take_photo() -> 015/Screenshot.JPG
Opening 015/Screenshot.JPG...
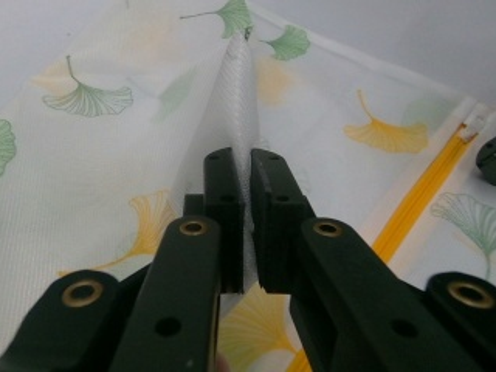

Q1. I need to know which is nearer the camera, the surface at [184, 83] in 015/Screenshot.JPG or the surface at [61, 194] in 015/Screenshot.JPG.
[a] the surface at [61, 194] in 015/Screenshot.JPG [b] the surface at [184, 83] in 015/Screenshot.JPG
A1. a

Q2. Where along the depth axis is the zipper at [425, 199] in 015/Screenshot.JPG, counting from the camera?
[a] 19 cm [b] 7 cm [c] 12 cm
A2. a

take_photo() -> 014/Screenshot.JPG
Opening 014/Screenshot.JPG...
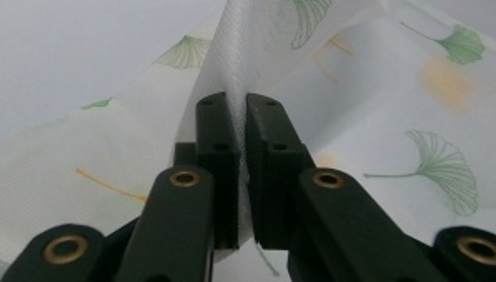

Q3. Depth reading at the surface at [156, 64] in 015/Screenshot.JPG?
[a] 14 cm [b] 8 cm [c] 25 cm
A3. c

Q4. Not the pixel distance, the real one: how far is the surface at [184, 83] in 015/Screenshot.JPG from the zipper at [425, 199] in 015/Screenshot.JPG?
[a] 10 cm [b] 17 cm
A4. b

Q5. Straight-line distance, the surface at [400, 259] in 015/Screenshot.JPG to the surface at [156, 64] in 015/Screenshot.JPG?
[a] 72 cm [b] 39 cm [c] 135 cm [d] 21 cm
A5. d

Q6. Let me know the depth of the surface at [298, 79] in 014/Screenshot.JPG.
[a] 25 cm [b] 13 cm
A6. a

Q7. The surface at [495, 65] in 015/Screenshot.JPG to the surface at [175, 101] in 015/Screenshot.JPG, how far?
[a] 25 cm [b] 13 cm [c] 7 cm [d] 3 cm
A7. a

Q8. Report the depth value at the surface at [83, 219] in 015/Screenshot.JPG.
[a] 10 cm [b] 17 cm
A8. b

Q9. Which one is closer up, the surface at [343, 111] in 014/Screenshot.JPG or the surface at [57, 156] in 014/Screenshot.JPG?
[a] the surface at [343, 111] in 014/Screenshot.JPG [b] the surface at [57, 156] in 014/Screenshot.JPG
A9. b

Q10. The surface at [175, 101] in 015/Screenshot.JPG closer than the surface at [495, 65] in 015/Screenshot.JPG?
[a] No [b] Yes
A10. b

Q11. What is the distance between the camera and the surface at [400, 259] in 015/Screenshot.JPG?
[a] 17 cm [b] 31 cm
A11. a

